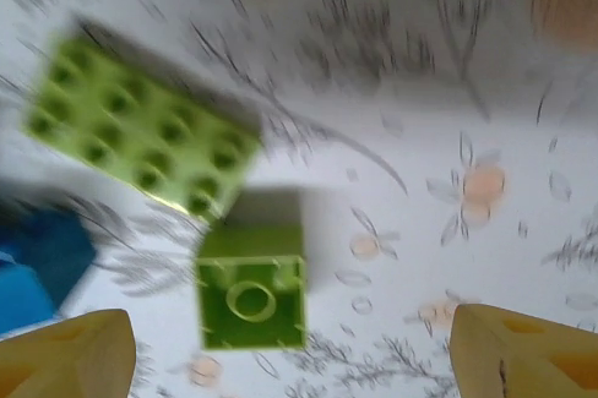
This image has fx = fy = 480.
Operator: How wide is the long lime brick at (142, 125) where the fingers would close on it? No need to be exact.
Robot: Approximately 3 centimeters
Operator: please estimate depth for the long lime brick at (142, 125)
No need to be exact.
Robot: Approximately 13 centimeters
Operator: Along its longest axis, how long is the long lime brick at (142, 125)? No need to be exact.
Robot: Approximately 6 centimeters
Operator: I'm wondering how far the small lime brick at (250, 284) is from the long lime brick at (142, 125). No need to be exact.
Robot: Approximately 5 centimeters
